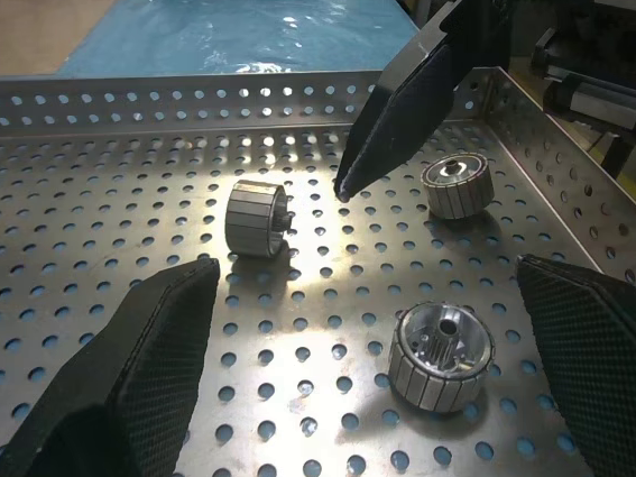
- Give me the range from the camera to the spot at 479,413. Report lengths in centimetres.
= 15.9
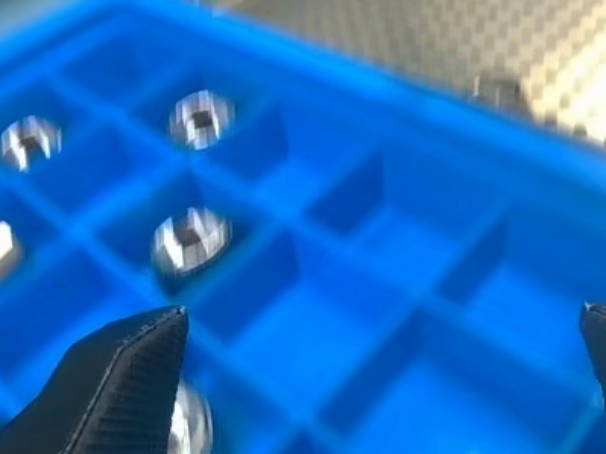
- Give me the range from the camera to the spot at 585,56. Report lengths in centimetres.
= 32.8
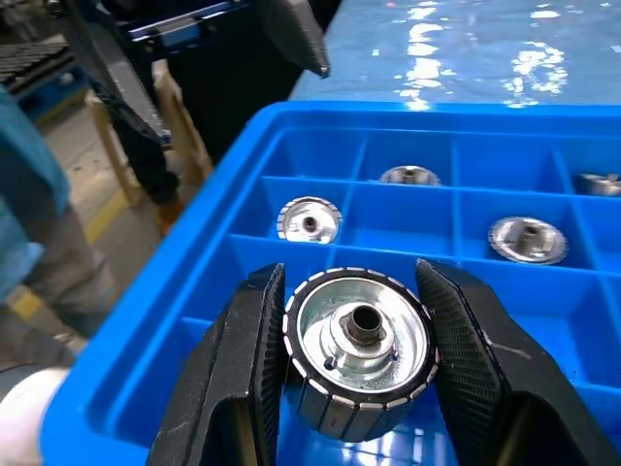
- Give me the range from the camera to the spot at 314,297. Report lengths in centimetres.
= 8.8
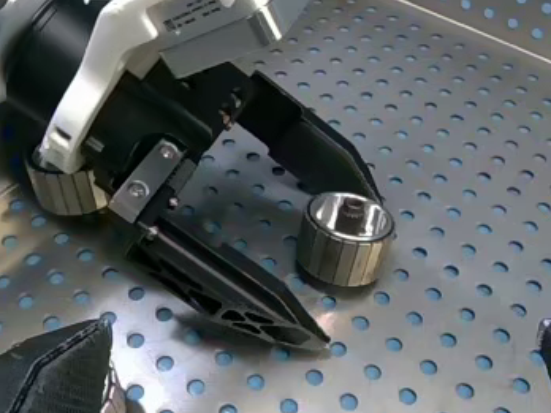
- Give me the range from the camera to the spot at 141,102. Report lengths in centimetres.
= 20.0
